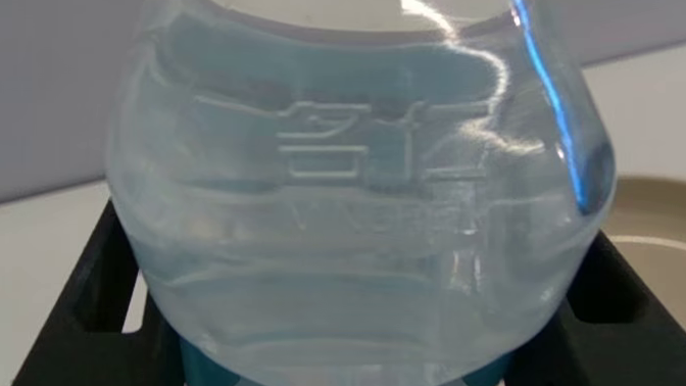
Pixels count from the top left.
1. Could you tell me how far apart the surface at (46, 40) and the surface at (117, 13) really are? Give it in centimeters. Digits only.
3.7
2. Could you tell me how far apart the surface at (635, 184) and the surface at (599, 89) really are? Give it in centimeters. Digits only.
14.3
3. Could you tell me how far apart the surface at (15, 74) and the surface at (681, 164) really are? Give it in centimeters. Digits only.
40.4
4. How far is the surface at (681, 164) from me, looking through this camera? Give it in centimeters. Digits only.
44.3
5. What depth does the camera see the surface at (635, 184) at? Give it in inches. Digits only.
14.8
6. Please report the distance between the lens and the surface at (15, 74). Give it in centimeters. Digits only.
31.1
